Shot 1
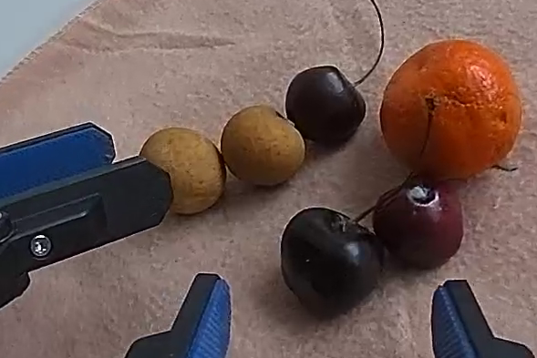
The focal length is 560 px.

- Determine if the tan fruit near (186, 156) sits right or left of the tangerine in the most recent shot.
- Left.
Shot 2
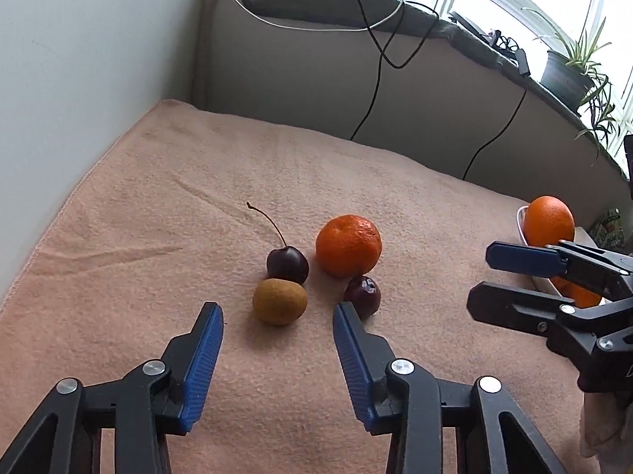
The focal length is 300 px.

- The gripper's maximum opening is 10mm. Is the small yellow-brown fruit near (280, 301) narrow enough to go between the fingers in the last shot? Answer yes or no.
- No.
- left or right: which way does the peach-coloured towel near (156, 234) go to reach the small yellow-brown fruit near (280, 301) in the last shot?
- Right.
